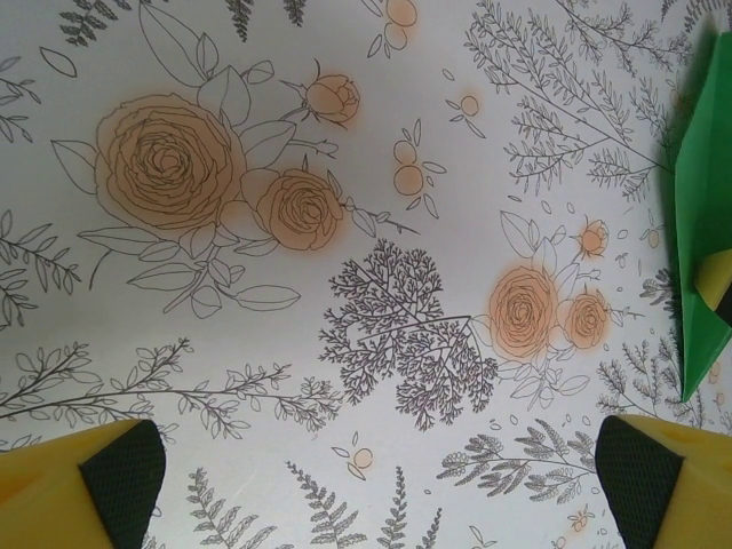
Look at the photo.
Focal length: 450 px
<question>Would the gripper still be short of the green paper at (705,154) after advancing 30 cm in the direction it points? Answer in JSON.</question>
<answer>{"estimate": false}</answer>
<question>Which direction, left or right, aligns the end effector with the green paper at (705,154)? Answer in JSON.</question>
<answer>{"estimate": "right"}</answer>
